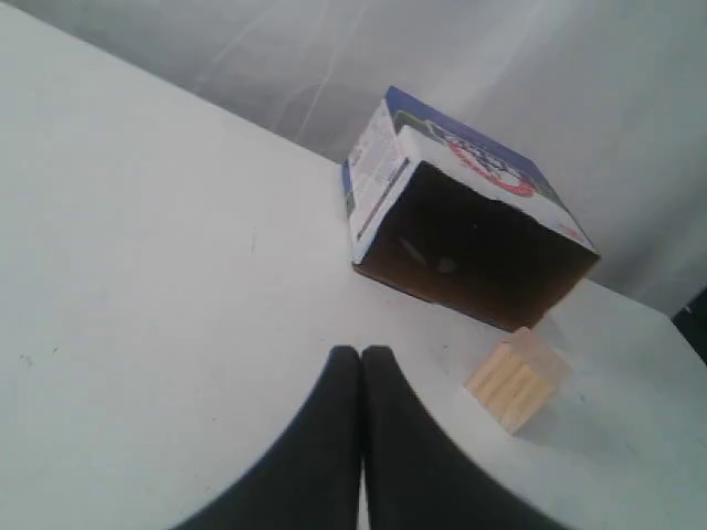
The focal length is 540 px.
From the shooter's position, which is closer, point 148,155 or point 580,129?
point 148,155

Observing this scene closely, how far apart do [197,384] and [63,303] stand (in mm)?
97

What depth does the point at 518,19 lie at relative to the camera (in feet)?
2.359

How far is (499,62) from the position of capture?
0.751 m

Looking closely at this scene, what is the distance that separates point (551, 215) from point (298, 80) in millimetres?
377

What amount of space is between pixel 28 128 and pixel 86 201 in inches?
3.73

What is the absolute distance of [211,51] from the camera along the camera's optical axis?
2.326ft

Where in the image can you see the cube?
[517, 383]

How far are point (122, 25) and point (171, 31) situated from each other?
5.9 cm

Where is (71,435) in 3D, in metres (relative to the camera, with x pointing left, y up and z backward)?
(0.143, -0.100, -0.281)

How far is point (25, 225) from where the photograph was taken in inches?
14.69

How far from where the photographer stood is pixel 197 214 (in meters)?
0.487

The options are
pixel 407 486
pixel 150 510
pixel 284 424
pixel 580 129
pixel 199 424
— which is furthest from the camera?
pixel 580 129

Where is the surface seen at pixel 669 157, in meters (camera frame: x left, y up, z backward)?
(-0.500, 0.130, -0.863)

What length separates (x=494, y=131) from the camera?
810mm

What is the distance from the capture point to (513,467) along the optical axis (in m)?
0.448

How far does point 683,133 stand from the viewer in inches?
33.07

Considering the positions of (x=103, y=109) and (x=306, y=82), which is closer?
(x=103, y=109)
